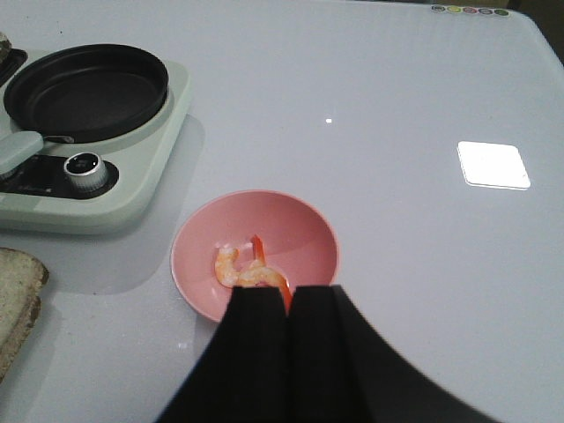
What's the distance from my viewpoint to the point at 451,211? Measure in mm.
468 millimeters
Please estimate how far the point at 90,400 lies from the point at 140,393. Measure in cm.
3.6 centimeters
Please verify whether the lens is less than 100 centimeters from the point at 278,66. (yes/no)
yes
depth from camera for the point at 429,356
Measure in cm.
35.7 centimeters
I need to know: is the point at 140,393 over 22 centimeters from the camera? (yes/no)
yes
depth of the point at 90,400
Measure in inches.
12.9 inches
